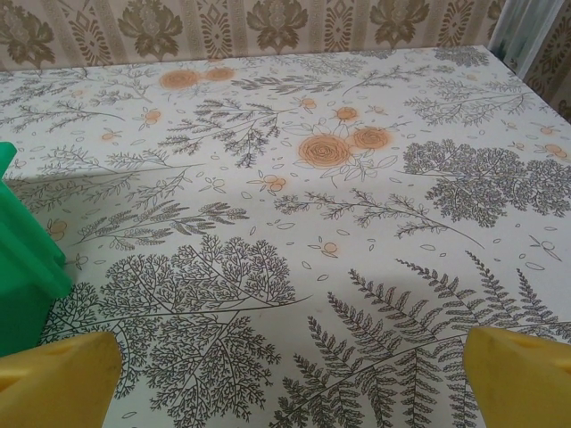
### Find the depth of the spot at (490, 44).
43.2 cm

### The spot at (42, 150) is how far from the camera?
27.8 cm

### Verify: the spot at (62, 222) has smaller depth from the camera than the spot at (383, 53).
yep

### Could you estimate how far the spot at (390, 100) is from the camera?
32.2 cm

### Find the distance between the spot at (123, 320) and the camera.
18.2 cm

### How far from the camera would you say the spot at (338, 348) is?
17.1 cm

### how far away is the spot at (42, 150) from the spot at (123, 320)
18.2 cm

